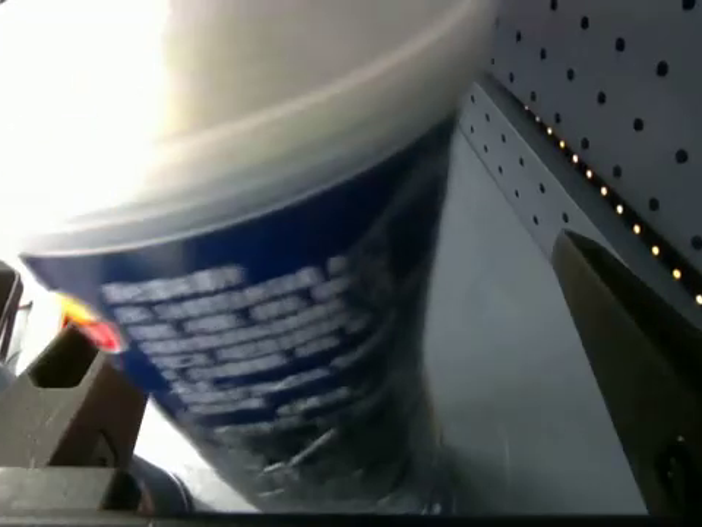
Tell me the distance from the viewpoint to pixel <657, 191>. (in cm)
Around 21.1 cm.

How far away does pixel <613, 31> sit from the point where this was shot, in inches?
The depth is 8.4 in.

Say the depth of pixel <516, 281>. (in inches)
10.9 in.

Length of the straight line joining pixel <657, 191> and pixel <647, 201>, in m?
My estimate is 0.008 m.

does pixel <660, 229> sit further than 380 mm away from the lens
No

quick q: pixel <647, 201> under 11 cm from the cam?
No

